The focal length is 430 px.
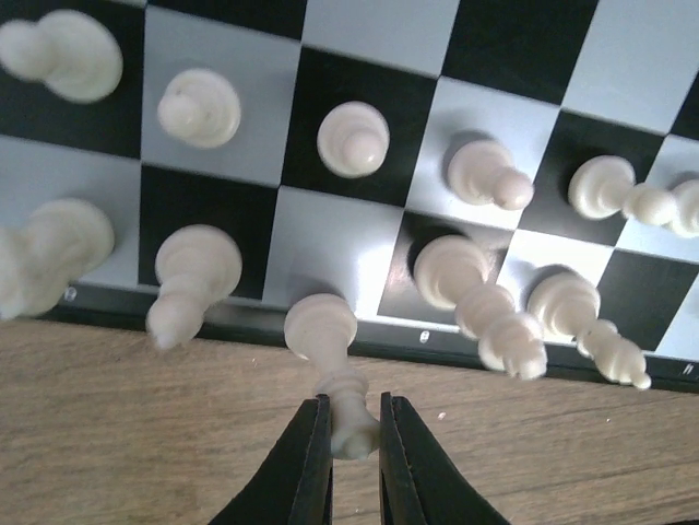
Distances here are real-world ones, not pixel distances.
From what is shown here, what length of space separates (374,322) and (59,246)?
76 millimetres

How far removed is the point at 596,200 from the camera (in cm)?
10.5

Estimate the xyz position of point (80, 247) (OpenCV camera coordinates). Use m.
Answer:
(-0.059, -0.004, 0.092)

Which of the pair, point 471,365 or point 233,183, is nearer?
point 233,183

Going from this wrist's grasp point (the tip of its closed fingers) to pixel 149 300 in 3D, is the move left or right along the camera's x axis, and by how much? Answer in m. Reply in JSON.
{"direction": "left", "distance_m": 0.054}

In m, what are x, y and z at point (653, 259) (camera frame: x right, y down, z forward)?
(0.087, -0.002, 0.123)

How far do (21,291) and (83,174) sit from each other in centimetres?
3.2

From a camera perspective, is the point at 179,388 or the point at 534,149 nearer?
the point at 534,149

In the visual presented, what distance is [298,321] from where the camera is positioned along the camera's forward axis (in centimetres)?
11.0

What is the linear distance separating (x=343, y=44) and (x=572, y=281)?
85mm

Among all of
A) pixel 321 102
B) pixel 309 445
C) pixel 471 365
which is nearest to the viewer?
pixel 309 445

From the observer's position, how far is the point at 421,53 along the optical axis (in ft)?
0.31

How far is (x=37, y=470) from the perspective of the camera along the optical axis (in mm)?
148

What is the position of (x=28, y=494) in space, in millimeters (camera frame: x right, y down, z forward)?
(-116, 82, 151)

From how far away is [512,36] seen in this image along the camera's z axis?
0.311 feet

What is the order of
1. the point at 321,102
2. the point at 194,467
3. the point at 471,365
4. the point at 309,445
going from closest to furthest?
the point at 309,445
the point at 321,102
the point at 471,365
the point at 194,467

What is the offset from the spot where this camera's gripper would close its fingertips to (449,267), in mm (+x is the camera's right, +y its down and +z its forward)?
(23, -34, 10)

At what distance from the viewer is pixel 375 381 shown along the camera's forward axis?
149 mm

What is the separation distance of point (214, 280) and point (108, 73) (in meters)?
0.05

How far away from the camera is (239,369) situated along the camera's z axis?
0.14 meters

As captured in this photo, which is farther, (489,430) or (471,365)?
(489,430)

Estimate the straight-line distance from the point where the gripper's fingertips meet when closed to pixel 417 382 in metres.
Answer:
0.06

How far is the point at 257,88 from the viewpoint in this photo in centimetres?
9.3

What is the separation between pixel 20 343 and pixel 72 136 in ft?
0.24

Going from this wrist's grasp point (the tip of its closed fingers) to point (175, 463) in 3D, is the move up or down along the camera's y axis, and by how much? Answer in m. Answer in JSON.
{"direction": "down", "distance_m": 0.037}

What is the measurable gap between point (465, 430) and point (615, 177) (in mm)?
106

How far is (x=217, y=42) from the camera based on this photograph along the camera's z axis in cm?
8.9
